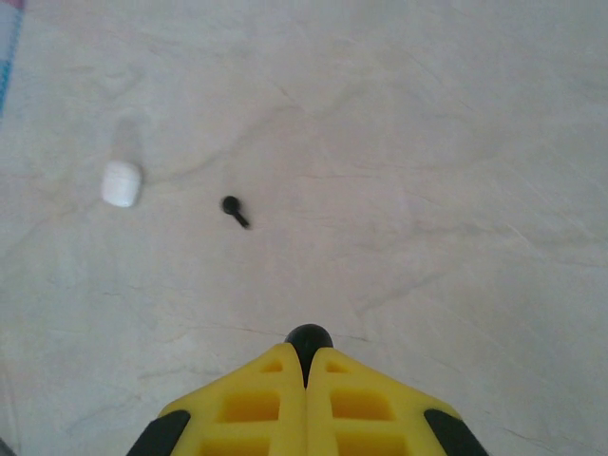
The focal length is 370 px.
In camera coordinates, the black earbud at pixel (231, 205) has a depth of 30.6 centimeters.
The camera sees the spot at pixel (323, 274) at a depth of 26.9 centimeters.
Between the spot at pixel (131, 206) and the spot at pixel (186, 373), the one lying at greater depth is the spot at pixel (131, 206).
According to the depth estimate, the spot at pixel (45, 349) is 43.9 centimeters from the camera.
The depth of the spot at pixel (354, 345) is 25.2 centimeters.
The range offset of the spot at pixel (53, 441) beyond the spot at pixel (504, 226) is 19.6 centimeters.
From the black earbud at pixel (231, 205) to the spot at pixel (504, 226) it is 19.8 centimeters.
